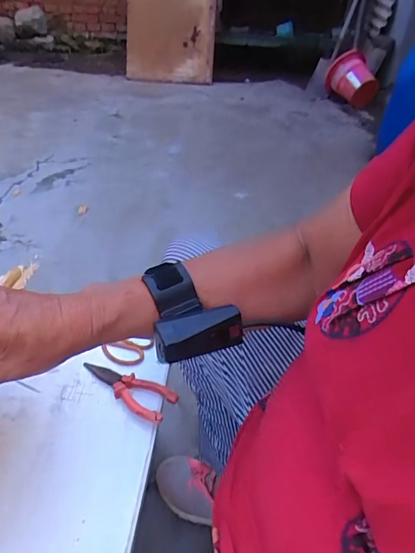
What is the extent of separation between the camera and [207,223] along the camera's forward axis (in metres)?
1.60

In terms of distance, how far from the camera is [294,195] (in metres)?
1.84

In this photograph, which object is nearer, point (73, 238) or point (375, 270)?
point (375, 270)

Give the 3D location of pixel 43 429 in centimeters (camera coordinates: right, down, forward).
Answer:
(-21.6, 20.2, 55.3)

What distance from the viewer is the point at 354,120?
7.929 ft

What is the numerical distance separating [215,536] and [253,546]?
6.6 cm

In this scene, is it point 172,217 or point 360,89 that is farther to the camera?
point 360,89

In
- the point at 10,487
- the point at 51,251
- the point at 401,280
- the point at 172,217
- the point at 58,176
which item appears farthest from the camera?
the point at 58,176

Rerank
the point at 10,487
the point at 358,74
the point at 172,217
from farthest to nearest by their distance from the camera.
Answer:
the point at 358,74, the point at 172,217, the point at 10,487

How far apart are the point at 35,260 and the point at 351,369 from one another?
1.22m

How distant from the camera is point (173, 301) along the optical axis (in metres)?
0.34

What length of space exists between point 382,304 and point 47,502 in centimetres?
45.3

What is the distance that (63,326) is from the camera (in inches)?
12.11

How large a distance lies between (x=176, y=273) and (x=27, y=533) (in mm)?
346

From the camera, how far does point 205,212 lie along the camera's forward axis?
1632mm

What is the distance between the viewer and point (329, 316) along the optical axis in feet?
0.90

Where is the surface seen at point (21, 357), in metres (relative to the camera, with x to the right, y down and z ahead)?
(-0.132, 0.058, 0.298)

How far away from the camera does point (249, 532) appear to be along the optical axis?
0.32 meters

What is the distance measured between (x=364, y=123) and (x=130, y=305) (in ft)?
7.97

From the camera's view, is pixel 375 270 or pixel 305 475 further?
pixel 305 475

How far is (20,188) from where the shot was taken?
177.1 cm

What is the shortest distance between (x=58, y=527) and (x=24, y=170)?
1.82 meters

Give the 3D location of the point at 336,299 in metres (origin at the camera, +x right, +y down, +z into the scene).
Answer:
(0.087, 0.015, 0.281)
